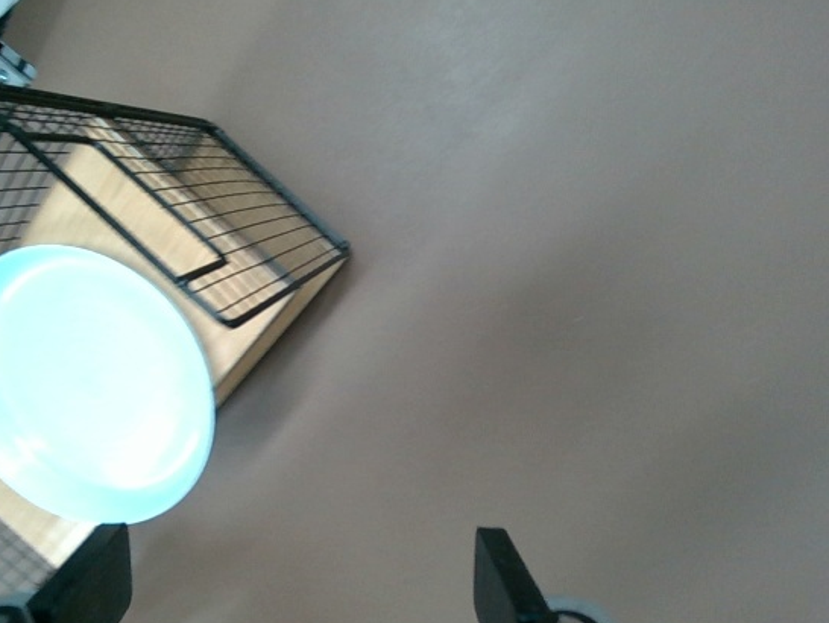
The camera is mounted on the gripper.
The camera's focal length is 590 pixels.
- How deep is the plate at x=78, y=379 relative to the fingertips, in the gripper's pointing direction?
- About 21.8 cm, forward only.
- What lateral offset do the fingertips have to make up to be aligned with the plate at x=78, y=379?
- Approximately 16.1 cm to the left.
